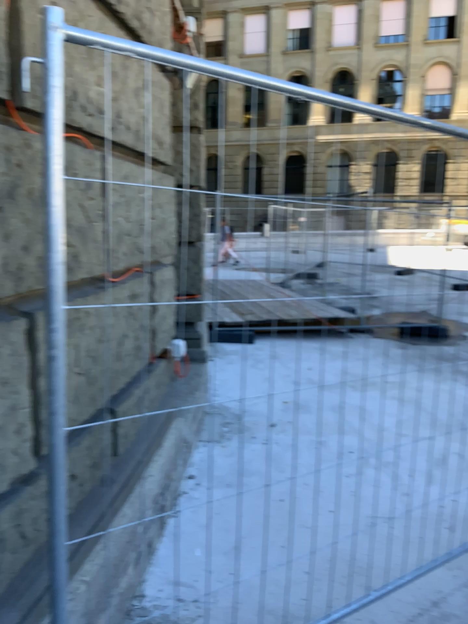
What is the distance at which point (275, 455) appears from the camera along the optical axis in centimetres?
372

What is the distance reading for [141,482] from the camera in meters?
2.50

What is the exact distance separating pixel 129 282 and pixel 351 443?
2362 mm

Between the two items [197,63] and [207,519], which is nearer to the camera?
[197,63]

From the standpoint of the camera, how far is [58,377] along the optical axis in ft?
3.93

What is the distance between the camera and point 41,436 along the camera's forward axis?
160cm

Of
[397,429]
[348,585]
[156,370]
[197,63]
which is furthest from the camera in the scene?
[397,429]

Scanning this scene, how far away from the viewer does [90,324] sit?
6.24 feet

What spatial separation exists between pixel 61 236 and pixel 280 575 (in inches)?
81.0

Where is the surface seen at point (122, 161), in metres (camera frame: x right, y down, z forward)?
(-0.48, -0.64, 2.25)

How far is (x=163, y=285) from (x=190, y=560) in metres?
1.41

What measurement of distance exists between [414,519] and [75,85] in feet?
9.13

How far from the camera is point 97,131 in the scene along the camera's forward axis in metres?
1.92

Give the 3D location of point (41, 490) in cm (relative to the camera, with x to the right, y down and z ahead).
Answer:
(-59, 55, 160)

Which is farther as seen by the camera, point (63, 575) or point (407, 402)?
point (407, 402)

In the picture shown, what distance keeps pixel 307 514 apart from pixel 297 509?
7 centimetres

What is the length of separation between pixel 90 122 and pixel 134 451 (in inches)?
59.1

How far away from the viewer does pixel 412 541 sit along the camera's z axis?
281cm

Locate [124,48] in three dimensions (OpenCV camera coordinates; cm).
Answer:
(-24, -58, 116)

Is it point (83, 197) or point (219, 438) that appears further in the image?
point (219, 438)

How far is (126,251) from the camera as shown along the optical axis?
2289mm

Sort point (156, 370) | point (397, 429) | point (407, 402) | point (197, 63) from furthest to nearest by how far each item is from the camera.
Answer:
point (407, 402)
point (397, 429)
point (156, 370)
point (197, 63)

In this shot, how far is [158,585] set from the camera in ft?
7.82
